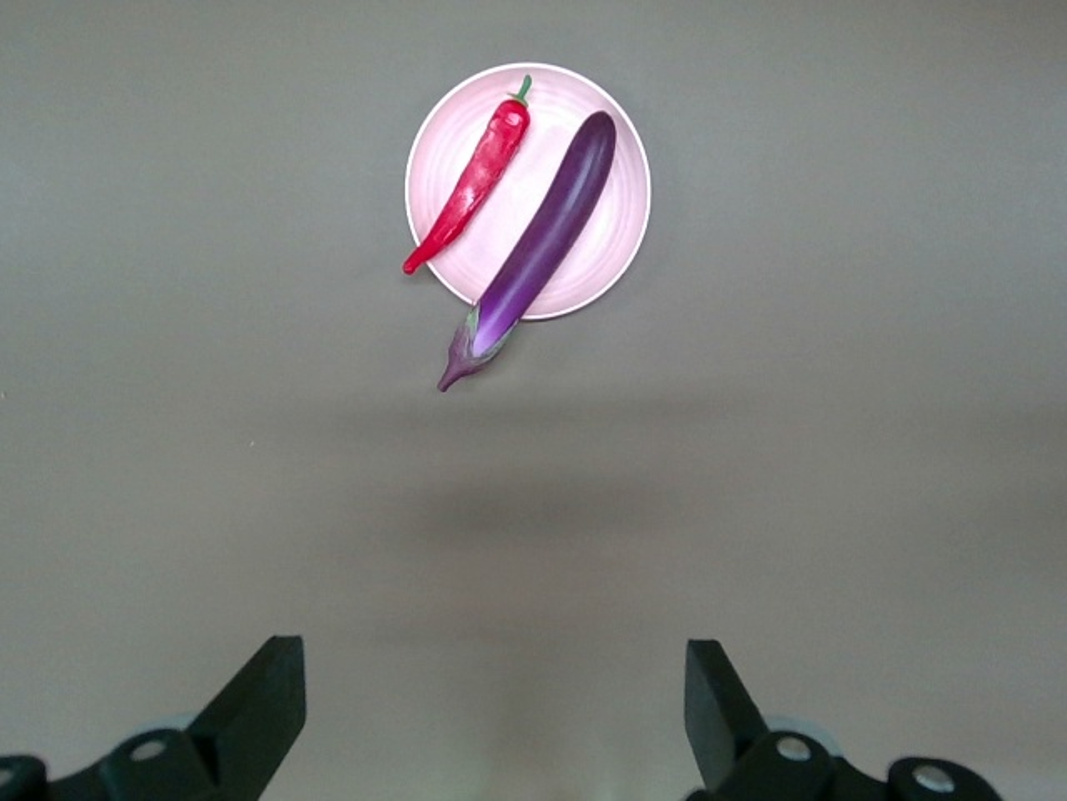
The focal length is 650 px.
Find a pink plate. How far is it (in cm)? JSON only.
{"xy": [564, 99], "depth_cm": 51.2}
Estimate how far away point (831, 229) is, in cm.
54.6
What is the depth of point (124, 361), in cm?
56.6
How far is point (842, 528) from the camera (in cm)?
60.3
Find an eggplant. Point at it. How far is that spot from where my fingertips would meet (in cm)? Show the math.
Where the fingertips would meet: pixel (498, 652), depth: about 16.4 cm
Eggplant: pixel (561, 217), depth: about 50.4 cm
Forward = object depth - fingertip depth = 50.4 - 16.4 = 34.0 cm
Right of the fingertips: about 2.8 cm
Down from the fingertips: about -21.1 cm
Straight-line distance = sqrt(forward^2 + right^2 + down^2) = sqrt(34.0^2 + 2.8^2 + (-21.1)^2) = 40.1 cm
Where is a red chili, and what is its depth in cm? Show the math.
Position in the image: (497, 146)
Edges: (428, 259), (524, 100)
Apparent size = sqrt((524 - 428)^2 + (259 - 100)^2) = 186 px
Real size: about 14.6 cm
Depth = focal length * real size / apparent size = 650 * 14.6 / 186 = 51.0 cm
